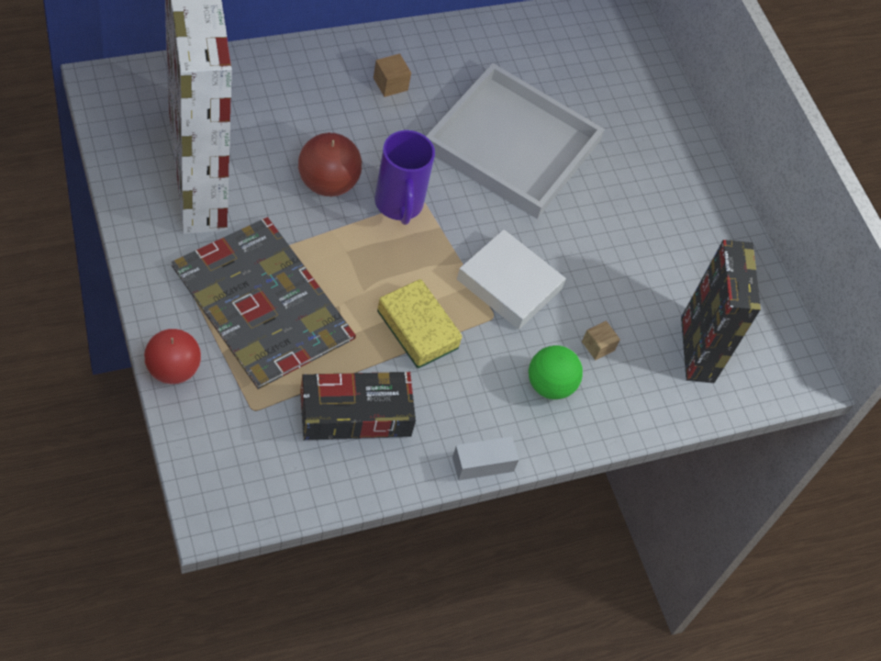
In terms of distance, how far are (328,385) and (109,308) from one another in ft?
2.979

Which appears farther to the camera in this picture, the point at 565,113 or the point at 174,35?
the point at 565,113

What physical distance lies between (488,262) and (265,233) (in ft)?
0.938

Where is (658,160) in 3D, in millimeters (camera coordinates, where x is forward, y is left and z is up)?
(1970, -304, 237)

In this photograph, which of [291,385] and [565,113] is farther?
[565,113]

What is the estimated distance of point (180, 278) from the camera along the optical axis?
1.752 m

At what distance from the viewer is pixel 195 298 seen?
1.740 meters

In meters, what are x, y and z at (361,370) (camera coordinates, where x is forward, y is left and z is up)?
(1.723, 0.097, -0.049)

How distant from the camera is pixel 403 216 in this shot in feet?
5.952

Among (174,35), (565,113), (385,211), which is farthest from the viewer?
(565,113)

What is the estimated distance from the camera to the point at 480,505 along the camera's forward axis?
2588 mm

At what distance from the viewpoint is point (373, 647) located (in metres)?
2.419

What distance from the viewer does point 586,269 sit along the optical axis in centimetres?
185.4

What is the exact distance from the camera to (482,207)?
1882 millimetres

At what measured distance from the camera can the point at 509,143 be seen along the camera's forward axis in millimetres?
1942

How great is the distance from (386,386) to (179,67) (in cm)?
43.4

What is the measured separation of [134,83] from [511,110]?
0.518 metres

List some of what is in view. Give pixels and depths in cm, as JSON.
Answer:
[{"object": "box", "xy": [720, 311], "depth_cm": 166.8}, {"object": "book", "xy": [262, 302], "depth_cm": 174.1}]
